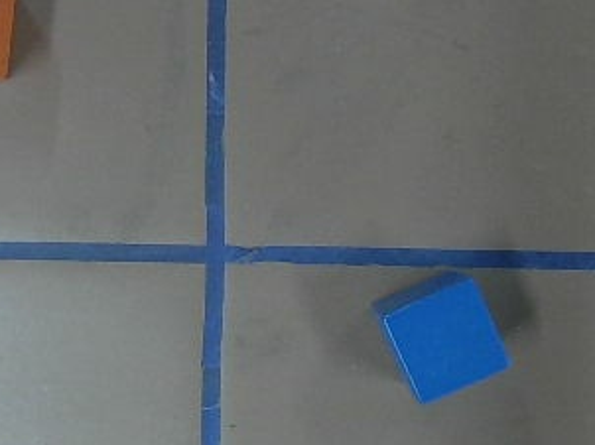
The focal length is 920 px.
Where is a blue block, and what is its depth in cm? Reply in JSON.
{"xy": [438, 323], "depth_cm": 44.9}
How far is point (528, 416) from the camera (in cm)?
50.2
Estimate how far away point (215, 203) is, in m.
0.497
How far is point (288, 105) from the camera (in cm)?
49.4
